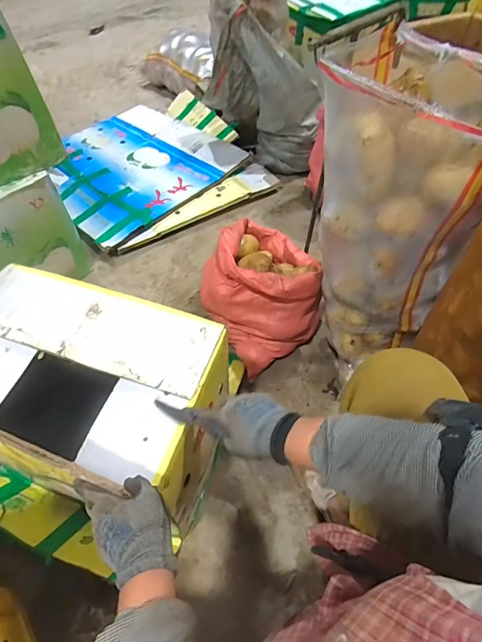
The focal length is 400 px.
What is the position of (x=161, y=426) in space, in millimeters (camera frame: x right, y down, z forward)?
(-117, 155, 590)

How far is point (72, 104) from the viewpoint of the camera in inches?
77.39

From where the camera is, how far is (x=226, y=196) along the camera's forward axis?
1412mm

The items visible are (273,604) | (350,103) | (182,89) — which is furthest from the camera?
(182,89)

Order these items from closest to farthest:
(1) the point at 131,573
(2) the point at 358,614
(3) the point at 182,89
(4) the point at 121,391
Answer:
(2) the point at 358,614 → (1) the point at 131,573 → (4) the point at 121,391 → (3) the point at 182,89

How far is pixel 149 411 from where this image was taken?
61.3cm

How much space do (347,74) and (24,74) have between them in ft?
2.31

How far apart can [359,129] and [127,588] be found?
0.64m

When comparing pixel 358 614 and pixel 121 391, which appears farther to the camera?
pixel 121 391

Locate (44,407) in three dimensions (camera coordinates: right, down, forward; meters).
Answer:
(-0.311, 0.137, 0.636)

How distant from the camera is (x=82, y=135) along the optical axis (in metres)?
1.68

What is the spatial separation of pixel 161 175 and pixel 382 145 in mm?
1050

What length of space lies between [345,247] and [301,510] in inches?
21.59

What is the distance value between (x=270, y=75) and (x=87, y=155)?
777 millimetres

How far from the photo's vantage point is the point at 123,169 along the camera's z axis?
1503 mm

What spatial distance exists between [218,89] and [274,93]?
21.4cm

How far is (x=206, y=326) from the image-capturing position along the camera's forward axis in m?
0.68

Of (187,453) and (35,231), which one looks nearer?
(187,453)

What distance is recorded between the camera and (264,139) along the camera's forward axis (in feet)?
4.95

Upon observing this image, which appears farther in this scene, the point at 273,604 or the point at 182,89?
the point at 182,89

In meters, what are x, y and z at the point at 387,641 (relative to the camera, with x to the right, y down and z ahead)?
(0.093, 0.203, 0.255)

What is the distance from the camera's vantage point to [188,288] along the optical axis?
1.22 meters

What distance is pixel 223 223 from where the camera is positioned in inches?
54.84
